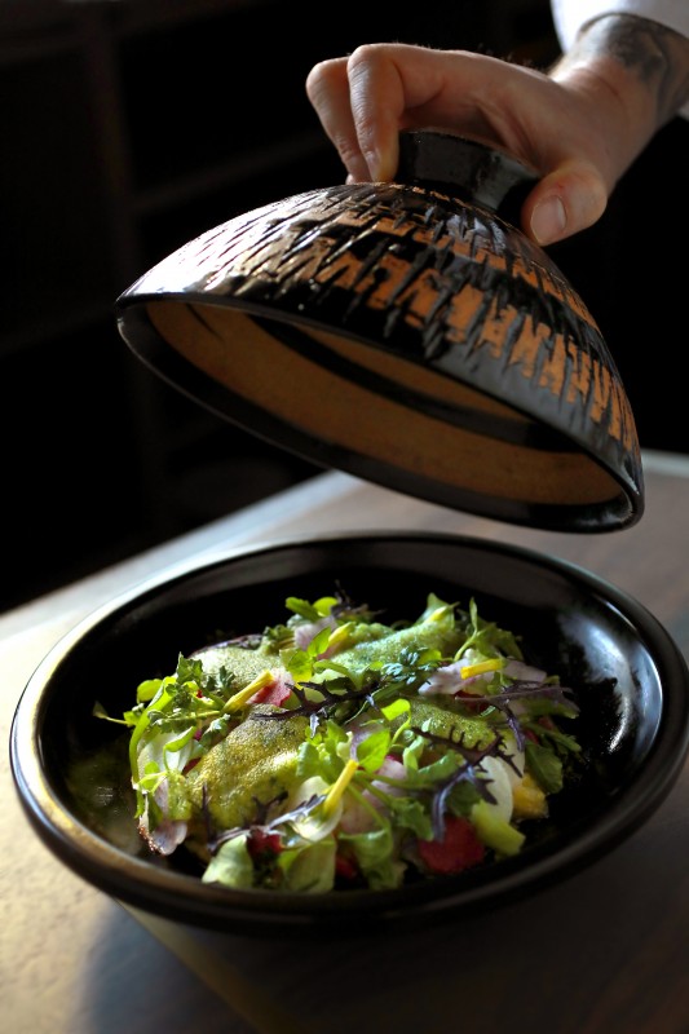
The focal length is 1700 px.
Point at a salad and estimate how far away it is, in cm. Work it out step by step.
Position in the image: (350, 749)
Edge pixels: (133, 772), (572, 733)
Size in pixels = sqrt((572 - 133)^2 + (772 - 733)^2) = 441 px
Real size: about 15.7 cm
Depth = focal length * real size / size in pixels = 1700 * 15.7 / 441 = 60.5 cm
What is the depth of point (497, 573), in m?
0.730
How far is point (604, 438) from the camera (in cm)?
56.3
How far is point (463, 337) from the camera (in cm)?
53.6
